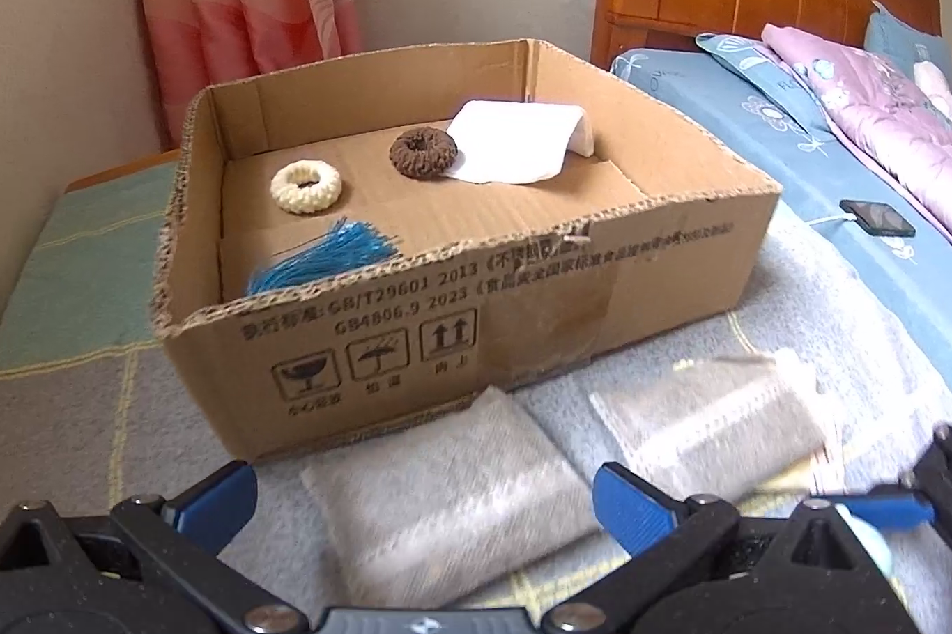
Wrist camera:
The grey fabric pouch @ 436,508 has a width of 85 millimetres.
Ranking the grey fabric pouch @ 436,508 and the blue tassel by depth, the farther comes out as the blue tassel.
